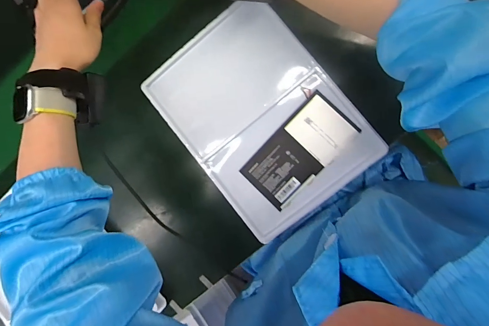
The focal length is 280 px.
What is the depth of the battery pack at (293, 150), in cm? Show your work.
Endpoints: (259, 191), (340, 111)
Physical size: about 17.5 cm
Apparent size = sqrt((340 - 259)^2 + (191 - 111)^2) = 114 px
Depth = focal length * physical size / apparent size = 280 * 17.5 / 114 = 43.0 cm
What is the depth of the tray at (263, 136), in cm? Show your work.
Endpoints: (196, 33), (329, 198)
Physical size: about 32.4 cm
Apparent size = sqrt((329 - 196)^2 + (198 - 33)^2) = 212 px
Depth = focal length * physical size / apparent size = 280 * 32.4 / 212 = 42.8 cm
